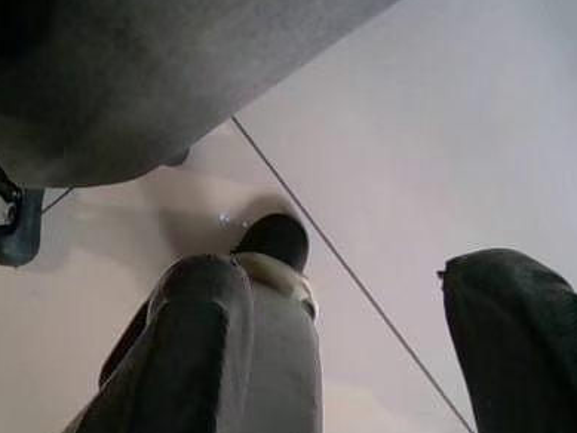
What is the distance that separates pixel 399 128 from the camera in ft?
1.941

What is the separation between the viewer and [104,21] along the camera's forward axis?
26.7 cm

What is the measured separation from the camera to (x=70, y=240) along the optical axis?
0.658 m

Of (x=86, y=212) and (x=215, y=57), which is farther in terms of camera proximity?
(x=86, y=212)

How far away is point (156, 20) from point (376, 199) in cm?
36.9

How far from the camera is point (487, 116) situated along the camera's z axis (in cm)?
59.1

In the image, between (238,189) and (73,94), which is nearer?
(73,94)

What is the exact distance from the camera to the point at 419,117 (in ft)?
1.938

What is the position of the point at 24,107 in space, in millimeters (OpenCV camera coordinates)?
(-129, -53, 286)

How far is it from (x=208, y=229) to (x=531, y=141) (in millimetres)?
339

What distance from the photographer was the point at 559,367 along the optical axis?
0.070 m

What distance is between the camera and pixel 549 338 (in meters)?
0.073

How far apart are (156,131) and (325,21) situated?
0.101 meters

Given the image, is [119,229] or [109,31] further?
[119,229]

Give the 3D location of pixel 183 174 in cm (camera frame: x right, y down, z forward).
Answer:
(-11.4, -4.6, 64.6)

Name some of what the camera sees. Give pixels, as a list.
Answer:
- tiled floor (416, 143)

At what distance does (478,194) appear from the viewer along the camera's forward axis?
60.1 centimetres

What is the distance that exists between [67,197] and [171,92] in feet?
1.352
